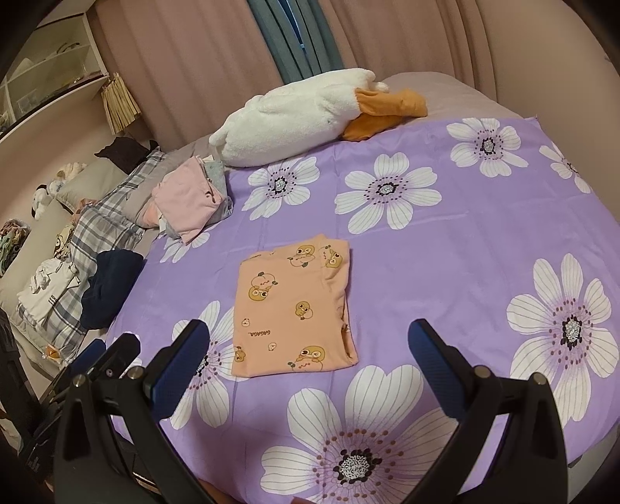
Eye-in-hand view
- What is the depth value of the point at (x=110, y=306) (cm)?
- 53.5 centimetres
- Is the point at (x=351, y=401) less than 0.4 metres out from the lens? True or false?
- true
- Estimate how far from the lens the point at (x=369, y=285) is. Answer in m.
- 0.350 metres
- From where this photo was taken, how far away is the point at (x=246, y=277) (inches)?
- 15.6 inches
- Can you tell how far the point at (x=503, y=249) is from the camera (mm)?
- 292 millimetres
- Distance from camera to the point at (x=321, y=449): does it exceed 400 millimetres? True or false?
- false
